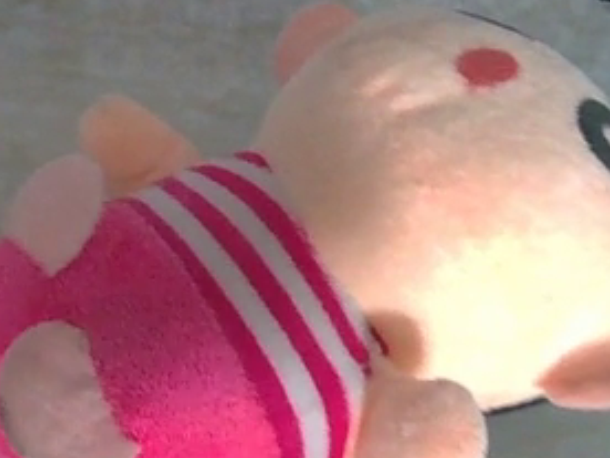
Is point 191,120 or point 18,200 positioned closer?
point 18,200

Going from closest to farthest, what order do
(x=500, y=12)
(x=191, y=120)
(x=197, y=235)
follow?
(x=197, y=235)
(x=191, y=120)
(x=500, y=12)

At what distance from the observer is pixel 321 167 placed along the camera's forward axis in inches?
7.62

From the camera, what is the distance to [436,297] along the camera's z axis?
18.7cm

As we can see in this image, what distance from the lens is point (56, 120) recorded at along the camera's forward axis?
318mm

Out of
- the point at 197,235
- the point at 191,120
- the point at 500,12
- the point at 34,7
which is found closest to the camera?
the point at 197,235

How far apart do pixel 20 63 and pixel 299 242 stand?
0.207 meters

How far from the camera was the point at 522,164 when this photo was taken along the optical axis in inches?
7.59

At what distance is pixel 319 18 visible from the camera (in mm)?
250

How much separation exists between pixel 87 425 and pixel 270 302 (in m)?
0.044

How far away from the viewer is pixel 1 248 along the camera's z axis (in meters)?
0.175

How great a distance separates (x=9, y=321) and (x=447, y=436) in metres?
0.085

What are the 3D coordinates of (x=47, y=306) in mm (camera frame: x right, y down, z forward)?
(-49, 15, 161)

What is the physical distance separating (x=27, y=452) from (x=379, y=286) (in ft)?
0.267

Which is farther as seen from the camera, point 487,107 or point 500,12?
point 500,12

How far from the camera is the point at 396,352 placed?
0.617ft

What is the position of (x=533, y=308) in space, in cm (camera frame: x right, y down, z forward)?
(4.8, 1.7, 19.0)

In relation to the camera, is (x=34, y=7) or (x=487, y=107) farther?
(x=34, y=7)

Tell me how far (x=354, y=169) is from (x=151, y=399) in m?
0.069

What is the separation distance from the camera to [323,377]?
0.557 ft

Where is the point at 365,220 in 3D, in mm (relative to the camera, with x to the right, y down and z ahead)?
(12, -2, 187)

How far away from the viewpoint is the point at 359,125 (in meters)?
0.196

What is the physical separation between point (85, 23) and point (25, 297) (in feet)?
0.790
